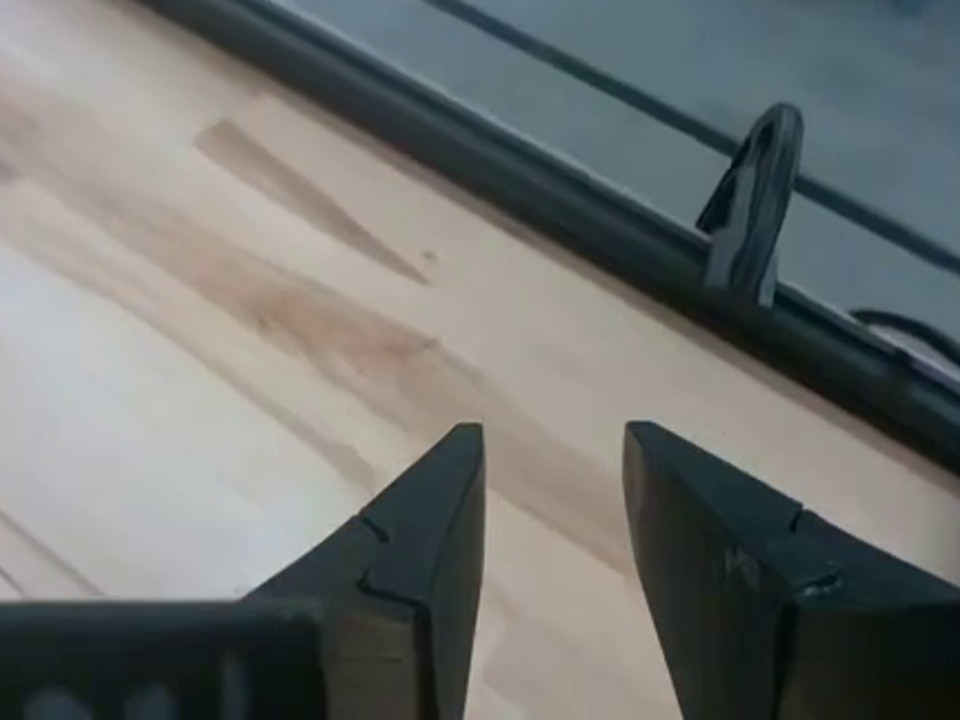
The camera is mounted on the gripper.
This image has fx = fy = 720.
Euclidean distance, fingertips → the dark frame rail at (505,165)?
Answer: Approx. 178 millimeters.
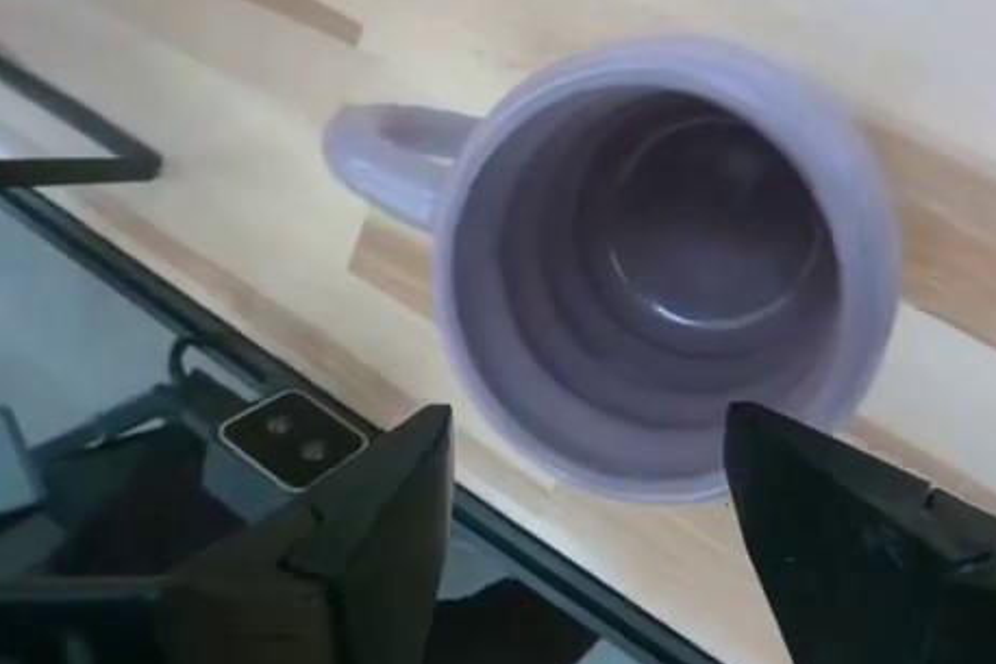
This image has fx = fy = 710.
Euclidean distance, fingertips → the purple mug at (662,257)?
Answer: Approx. 112 millimeters.
